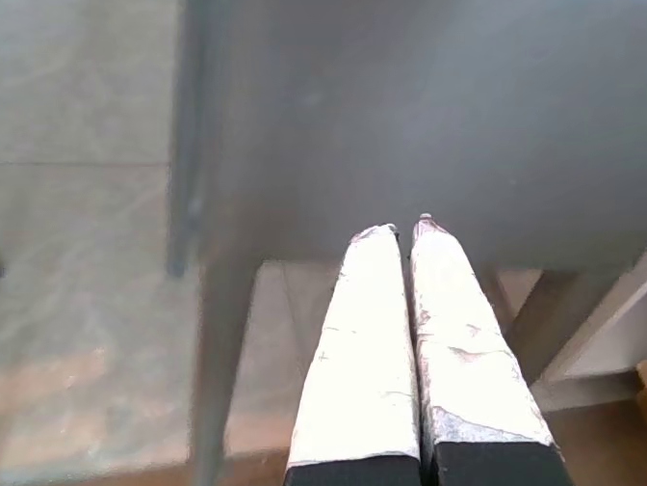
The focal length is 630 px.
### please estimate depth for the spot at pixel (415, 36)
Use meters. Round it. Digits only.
0.33

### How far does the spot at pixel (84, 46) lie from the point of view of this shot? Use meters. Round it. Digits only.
1.46

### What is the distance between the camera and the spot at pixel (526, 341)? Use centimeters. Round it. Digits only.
60

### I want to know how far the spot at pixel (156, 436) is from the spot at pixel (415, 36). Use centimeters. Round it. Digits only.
72

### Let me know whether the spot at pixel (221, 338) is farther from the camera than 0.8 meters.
No

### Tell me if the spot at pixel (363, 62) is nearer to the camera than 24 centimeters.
No

